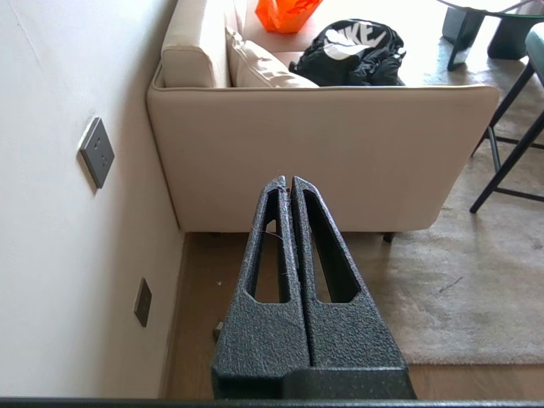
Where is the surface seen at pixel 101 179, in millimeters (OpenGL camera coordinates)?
(-272, 39, -577)

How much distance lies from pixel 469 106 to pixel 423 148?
141 millimetres

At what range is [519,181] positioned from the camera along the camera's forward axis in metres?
1.615

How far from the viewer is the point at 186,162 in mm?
982

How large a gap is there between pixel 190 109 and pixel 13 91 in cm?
50.0

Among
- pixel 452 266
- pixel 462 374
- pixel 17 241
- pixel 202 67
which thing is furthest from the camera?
pixel 452 266

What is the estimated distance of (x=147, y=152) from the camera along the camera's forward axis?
0.860m

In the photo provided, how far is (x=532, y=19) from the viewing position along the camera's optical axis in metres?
1.772

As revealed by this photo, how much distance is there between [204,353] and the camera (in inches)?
43.23

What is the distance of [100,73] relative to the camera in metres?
0.600

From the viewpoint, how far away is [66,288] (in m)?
0.485

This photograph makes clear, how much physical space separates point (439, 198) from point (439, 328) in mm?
410

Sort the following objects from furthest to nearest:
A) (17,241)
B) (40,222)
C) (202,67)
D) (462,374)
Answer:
1. (462,374)
2. (202,67)
3. (40,222)
4. (17,241)

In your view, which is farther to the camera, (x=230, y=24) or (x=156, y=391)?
(x=230, y=24)

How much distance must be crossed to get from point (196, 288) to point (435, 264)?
2.759 ft

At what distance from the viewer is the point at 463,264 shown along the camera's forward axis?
1.329 metres

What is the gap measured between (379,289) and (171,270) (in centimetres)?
69.0

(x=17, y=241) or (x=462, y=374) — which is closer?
(x=17, y=241)

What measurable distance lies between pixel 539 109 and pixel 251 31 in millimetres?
1545

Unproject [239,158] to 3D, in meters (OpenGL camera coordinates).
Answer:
(-0.088, 0.117, -0.977)

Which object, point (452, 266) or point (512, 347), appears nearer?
point (512, 347)

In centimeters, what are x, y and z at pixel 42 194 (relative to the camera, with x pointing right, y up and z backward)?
(-27.6, 1.1, -43.0)

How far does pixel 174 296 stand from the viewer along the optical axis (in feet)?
3.702
